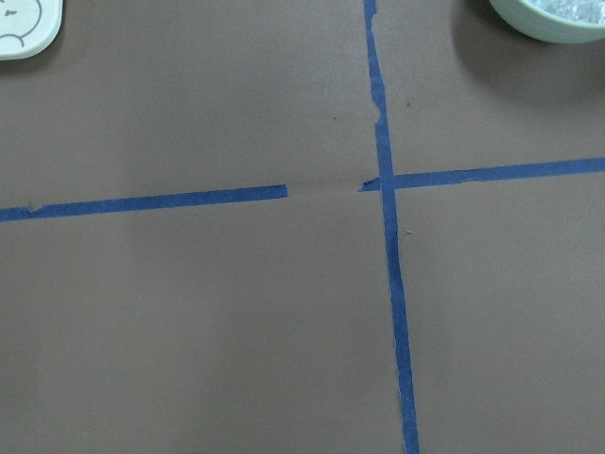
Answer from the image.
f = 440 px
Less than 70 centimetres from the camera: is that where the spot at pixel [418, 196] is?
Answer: yes
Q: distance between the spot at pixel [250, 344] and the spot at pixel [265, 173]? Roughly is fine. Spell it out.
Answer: twelve centimetres
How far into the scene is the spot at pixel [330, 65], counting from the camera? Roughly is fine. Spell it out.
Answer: thirty-three centimetres
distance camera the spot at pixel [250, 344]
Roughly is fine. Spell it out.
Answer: thirty-one centimetres
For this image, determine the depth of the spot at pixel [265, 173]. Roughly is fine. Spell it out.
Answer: thirty-two centimetres
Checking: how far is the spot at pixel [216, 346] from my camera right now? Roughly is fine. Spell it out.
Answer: thirty-one centimetres
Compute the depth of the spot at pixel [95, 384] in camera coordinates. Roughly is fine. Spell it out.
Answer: thirty-one centimetres
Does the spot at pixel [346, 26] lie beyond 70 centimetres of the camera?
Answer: no
